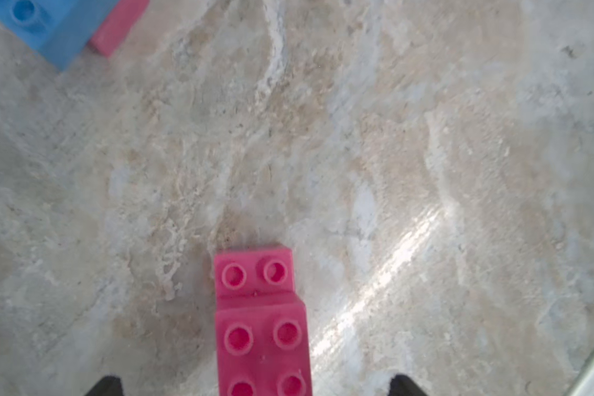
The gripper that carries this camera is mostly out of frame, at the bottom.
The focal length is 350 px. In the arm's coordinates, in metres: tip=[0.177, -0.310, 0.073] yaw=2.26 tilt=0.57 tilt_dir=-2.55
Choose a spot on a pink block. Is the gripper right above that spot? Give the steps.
Pink block: at (262, 339)
Spot straight below the gripper: (253, 359)
Gap right in the image ≈ 0.003 m
Gap up in the image ≈ 0.007 m
Image right, in the arm's axes = (cos(yaw), sin(yaw)) = (cos(2.26), sin(2.26)) = (-0.636, 0.772)
Image up, in the arm's axes = (-sin(yaw), cos(yaw)) = (-0.772, -0.636)
Move = gap right × image right + gap up × image up = 0.003 × (-0.636, 0.772) + 0.007 × (-0.772, -0.636) = (-0.007, -0.002) m
New position = tip + move = (0.177, -0.310) + (-0.007, -0.002) = (0.170, -0.312) m
Length of the move = √((-0.007)² + (-0.002)²) = 0.007 m
Lined up (within 0.02 m)? 0.007 < 0.02, so yes
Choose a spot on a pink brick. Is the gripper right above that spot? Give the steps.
Pink brick: at (133, 4)
Spot straight below the gripper: (253, 359)
Gap right in the image ≈ -0.050 m
Gap up in the image ≈ 0.129 m
Image right, in the arm's axes = (cos(yaw), sin(yaw)) = (cos(2.26), sin(2.26)) = (-0.636, 0.772)
Image up, in the arm's axes = (-sin(yaw), cos(yaw)) = (-0.772, -0.636)
Move = gap right × image right + gap up × image up = -0.050 × (-0.636, 0.772) + 0.129 × (-0.772, -0.636) = (-0.068, -0.121) m
New position = tip + move = (0.177, -0.310) + (-0.068, -0.121) = (0.109, -0.431) m
Length of the move = √((-0.068)² + (-0.121)²) = 0.139 m
Lined up (within 0.02 m)? 0.139 ≥ 0.02, so no
